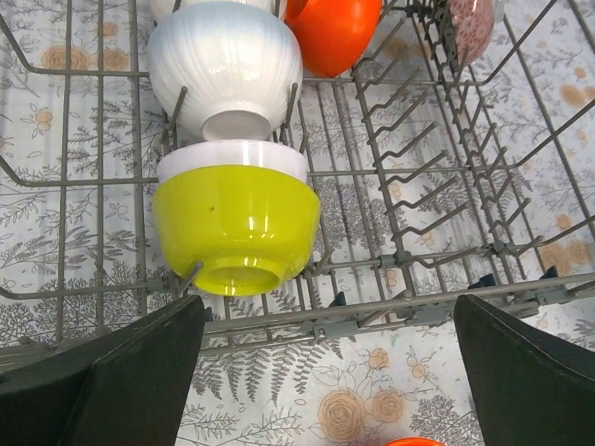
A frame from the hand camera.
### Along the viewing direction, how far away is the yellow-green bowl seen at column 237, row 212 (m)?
0.248 meters

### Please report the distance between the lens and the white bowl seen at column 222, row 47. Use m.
0.283 meters

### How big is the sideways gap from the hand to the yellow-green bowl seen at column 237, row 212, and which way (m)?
Left: 0.056 meters

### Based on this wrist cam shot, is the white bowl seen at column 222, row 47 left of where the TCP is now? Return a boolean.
True

